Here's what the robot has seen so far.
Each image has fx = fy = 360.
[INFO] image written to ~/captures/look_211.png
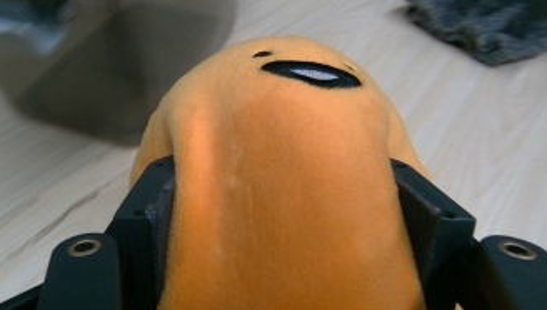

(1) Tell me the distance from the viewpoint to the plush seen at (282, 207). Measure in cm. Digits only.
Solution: 8.0
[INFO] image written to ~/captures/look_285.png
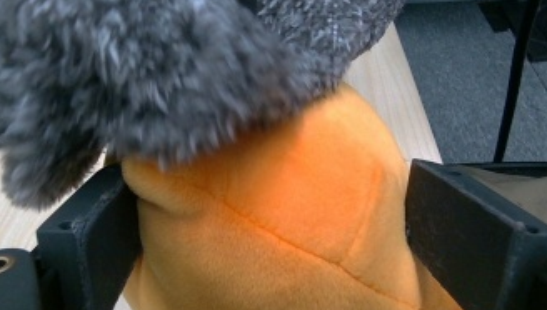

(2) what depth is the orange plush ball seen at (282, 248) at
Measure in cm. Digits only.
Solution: 8.1
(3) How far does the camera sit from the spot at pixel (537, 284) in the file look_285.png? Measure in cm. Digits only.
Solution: 6.6
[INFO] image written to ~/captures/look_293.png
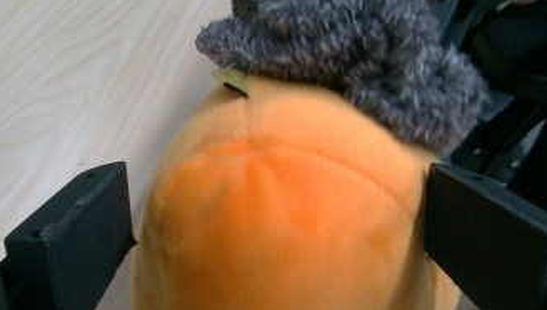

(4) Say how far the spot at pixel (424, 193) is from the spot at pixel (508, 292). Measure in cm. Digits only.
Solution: 2.9
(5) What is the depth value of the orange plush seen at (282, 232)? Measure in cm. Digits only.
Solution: 7.2
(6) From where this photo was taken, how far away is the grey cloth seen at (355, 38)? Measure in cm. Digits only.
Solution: 10.3
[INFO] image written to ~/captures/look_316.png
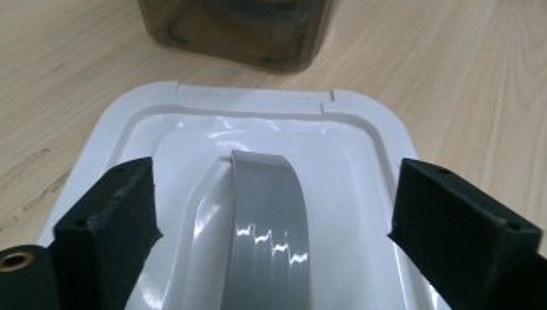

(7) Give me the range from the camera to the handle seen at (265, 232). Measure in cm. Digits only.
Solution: 11.7
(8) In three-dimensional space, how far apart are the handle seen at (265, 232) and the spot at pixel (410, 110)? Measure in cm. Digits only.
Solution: 15.4
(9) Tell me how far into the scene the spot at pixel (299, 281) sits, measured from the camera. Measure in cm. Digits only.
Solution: 11.1
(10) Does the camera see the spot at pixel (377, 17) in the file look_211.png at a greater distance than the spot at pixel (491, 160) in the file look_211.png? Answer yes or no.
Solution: yes
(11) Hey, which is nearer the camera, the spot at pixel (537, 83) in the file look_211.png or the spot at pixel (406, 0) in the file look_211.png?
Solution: spot at pixel (537, 83) in the file look_211.png
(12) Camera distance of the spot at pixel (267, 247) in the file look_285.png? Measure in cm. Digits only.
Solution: 8.1
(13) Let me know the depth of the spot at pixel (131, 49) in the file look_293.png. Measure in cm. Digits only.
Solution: 26.3
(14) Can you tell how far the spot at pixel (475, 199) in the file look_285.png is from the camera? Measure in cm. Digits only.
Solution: 7.3
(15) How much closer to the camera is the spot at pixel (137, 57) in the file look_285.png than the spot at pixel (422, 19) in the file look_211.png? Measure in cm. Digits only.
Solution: 32.4
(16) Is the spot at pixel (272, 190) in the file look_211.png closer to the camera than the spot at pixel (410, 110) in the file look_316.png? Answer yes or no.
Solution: yes
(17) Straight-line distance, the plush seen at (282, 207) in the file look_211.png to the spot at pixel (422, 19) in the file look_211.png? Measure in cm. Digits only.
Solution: 38.3
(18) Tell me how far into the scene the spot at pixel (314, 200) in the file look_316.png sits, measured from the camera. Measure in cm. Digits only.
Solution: 16.9
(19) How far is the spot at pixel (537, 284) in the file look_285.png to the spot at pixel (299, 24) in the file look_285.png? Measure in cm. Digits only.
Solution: 7.9
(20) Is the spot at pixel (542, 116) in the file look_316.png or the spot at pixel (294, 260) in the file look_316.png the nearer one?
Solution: spot at pixel (294, 260) in the file look_316.png
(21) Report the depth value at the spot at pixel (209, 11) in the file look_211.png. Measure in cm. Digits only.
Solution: 27.7
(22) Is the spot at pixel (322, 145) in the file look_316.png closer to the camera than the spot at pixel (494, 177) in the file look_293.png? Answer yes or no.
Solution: yes
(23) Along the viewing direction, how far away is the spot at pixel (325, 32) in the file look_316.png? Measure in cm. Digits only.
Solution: 27.1
